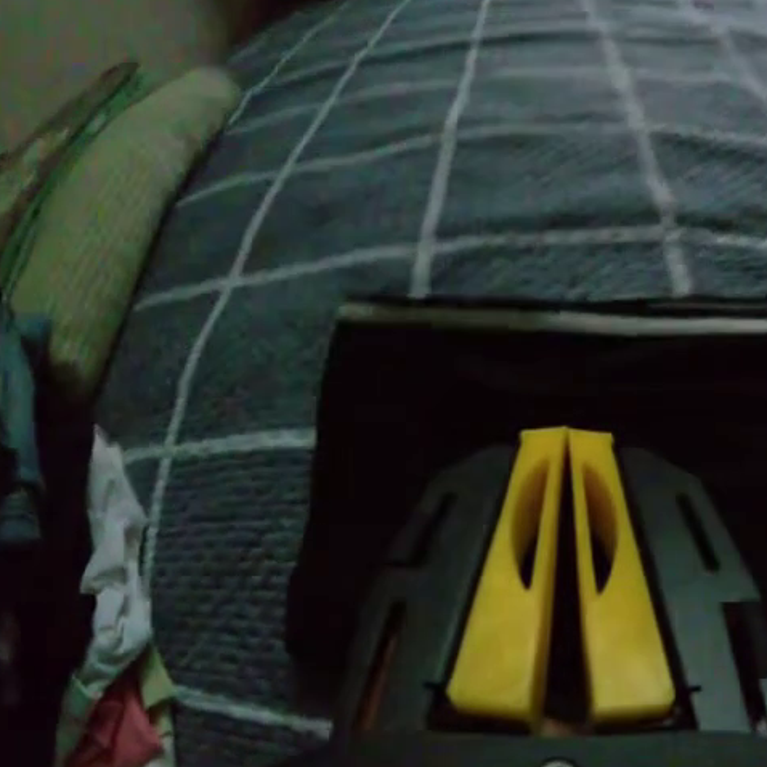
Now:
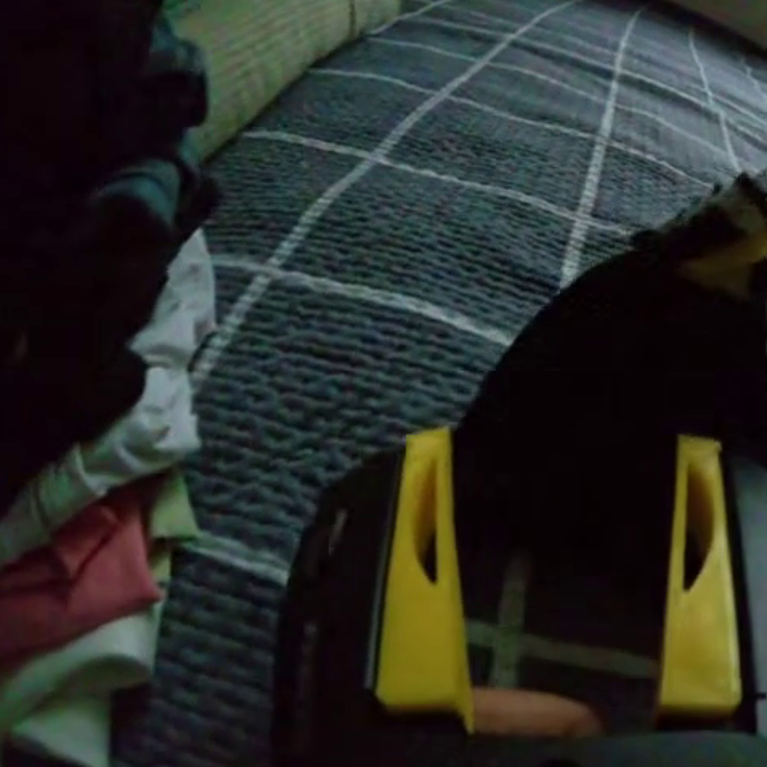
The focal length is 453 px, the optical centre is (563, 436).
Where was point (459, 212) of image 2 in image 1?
[305, 308]
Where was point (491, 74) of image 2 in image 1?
[338, 115]
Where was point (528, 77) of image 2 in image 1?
[376, 98]
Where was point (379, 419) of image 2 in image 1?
[262, 565]
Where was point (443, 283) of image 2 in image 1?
[295, 400]
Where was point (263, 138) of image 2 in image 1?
[145, 308]
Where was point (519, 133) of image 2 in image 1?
[360, 176]
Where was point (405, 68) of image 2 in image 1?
[252, 156]
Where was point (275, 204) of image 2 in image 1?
[161, 380]
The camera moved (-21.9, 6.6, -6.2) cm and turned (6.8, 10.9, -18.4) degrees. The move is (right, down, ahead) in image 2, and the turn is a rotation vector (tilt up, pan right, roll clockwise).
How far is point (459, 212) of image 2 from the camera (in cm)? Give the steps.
Same point in image 1: (305, 308)
Lens distortion: too large to triangulate
Depth by eye ~ 50.1 cm
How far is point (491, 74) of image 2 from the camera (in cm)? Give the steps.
Same point in image 1: (338, 115)
Lens distortion: too large to triangulate
Depth by eye ~ 75.1 cm
